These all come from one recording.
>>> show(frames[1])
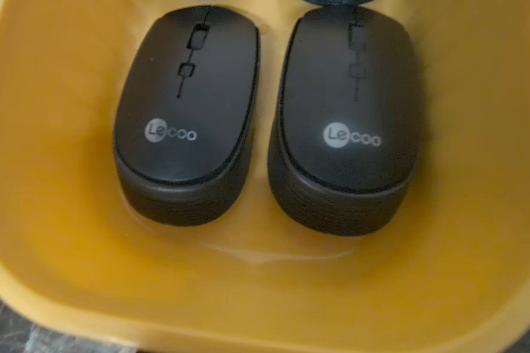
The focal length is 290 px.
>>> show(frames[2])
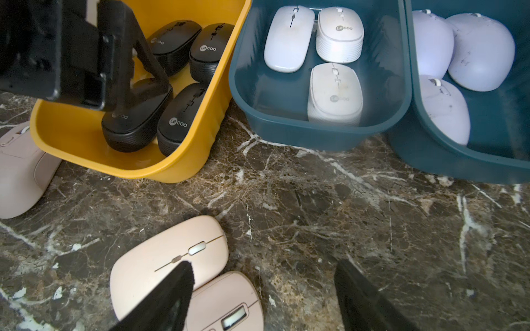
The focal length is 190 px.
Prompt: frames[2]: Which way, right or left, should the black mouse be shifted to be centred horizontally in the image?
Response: Right.

